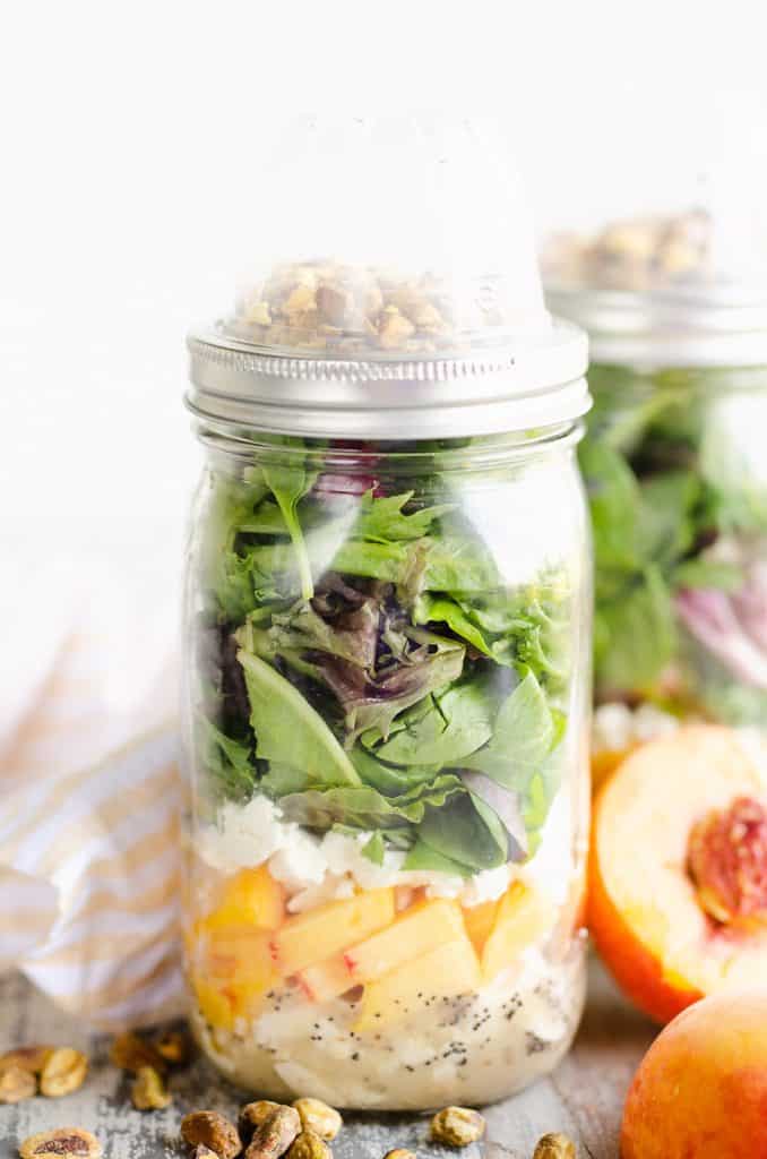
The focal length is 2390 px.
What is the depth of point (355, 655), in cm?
53.2
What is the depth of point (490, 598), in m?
0.543
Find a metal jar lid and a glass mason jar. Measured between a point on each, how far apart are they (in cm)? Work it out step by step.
Metal jar lid: at (390, 389), depth ≈ 53.0 cm
Glass mason jar: at (387, 719), depth ≈ 53.4 cm
Difference across the image ≈ 7.3 cm
Depth difference = 53.4 - 53.0 = 0.4 cm
Straight-line distance = √(difference across the image² + depth difference²) = √(7.3² + 0.4²) = 7.3 cm
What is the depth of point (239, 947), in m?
0.568
